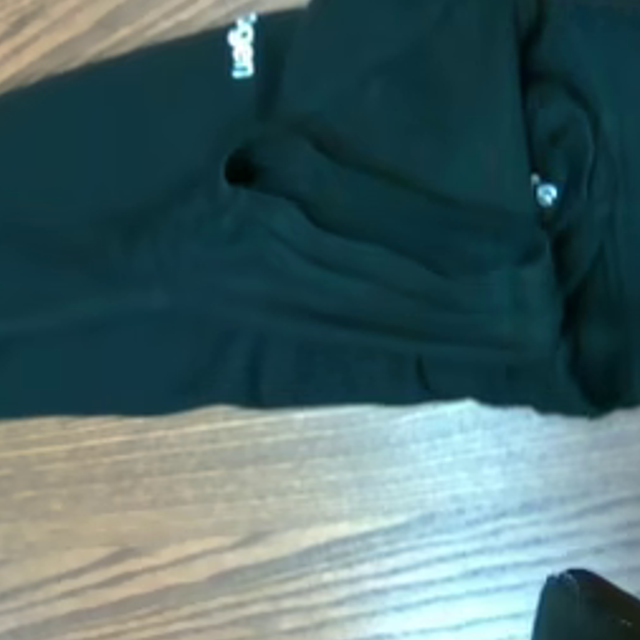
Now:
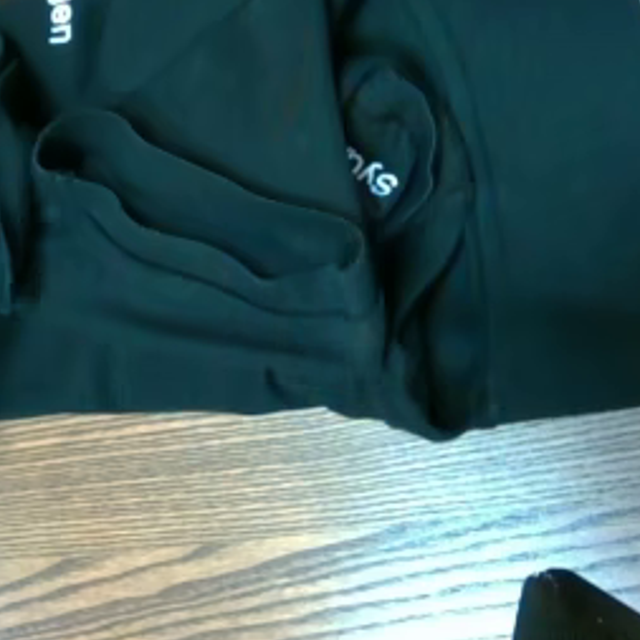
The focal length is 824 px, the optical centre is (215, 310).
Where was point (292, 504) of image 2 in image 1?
[334, 495]
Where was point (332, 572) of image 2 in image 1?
[368, 558]
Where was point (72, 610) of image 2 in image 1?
[125, 597]
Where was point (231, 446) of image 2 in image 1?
[281, 442]
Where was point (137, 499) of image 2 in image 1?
[196, 492]
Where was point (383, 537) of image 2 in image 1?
[414, 524]
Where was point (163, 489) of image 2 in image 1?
[217, 482]
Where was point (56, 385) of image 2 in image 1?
[128, 386]
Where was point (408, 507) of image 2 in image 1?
[438, 496]
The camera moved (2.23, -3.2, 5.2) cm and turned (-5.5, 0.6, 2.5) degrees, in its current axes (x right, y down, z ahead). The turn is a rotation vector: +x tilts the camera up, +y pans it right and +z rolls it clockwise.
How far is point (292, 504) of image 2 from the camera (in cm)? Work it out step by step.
Match in image 1: (334, 495)
Lens distortion: small
With the camera's turn undone = (334, 495) rotated by (5.5, -0.6, -2.5) degrees = (329, 408)
Parallax in y = 408 - 504 = -96 px
Pixels from centre = 408 - 310 = 98 px
Depth = (focal length * move down - pixels from centre * move ahead) / parallax = (824 * (-3.2) - 98 * 5.2) / (-96) = (-2636.8 - 509.6) / (-96) = -3146.4 / (-96) = 32.8 cm
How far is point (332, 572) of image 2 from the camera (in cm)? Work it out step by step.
Match in image 1: (368, 558)
Lens distortion: small
With the camera's turn undone = (368, 558) rotated by (5.5, -0.6, -2.5) degrees = (364, 467)
Parallax in y = 467 - 572 = -105 px
Pixels from centre = 467 - 310 = 157 px
Depth = (focal length * move down - pixels from centre * move ahead) / parallax = (824 * (-3.2) - 157 * 5.2) / (-105) = (-2636.8 - 816.4) / (-105) = -3453.2 / (-105) = 32.9 cm
